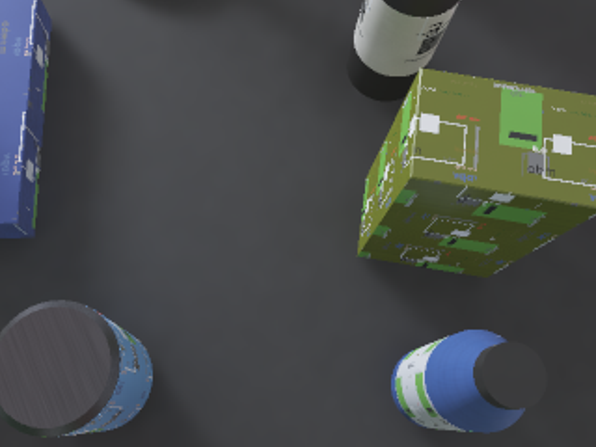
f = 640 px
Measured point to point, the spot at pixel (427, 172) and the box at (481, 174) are 2.6 centimeters apart.
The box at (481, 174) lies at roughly 31.6 centimeters from the camera.
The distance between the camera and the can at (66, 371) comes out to 31.9 centimeters.
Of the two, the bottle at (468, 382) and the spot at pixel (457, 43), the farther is the spot at pixel (457, 43).
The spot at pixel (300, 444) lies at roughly 43.4 centimeters from the camera.
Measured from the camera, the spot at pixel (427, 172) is 31.4 centimeters away.
